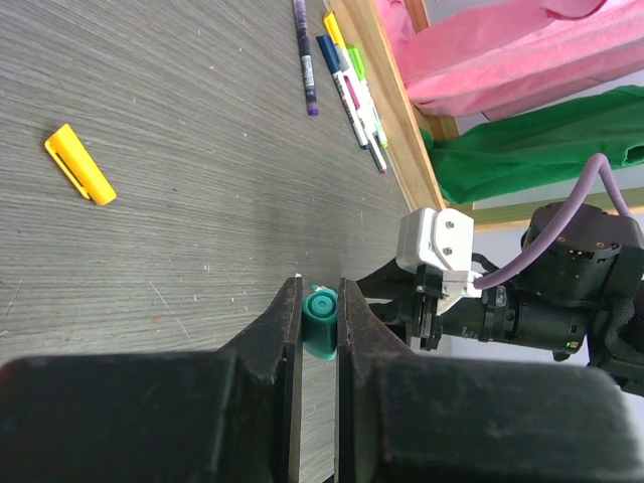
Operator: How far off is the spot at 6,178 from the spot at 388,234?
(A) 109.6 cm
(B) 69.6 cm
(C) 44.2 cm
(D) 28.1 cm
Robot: (C) 44.2 cm
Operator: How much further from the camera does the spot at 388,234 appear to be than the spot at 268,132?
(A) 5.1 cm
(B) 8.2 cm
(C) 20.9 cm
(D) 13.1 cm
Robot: (C) 20.9 cm
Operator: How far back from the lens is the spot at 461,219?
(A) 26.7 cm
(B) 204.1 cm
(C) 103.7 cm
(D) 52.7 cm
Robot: (A) 26.7 cm
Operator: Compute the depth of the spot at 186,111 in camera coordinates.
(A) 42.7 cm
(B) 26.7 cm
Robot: (B) 26.7 cm
